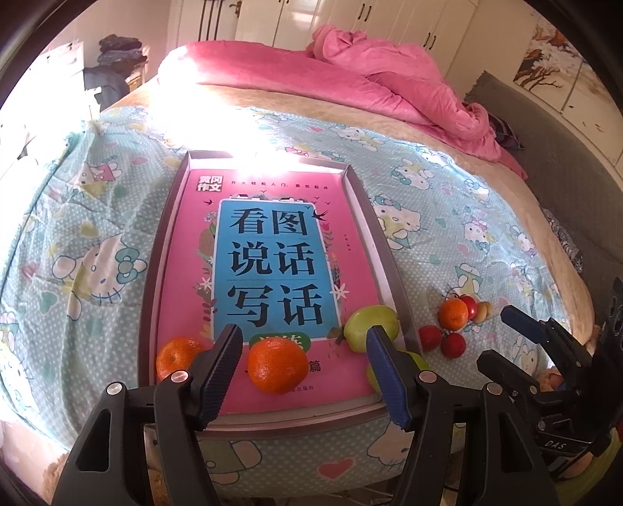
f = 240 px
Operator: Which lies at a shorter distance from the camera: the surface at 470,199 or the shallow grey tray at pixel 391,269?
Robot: the shallow grey tray at pixel 391,269
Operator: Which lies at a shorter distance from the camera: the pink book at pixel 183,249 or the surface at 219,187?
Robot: the pink book at pixel 183,249
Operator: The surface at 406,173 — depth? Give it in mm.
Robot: about 435 mm
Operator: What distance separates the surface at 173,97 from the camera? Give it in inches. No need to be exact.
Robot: about 17 in
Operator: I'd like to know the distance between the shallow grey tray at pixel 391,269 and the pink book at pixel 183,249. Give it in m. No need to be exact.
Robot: about 0.21 m
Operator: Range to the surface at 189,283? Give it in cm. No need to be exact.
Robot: about 20 cm
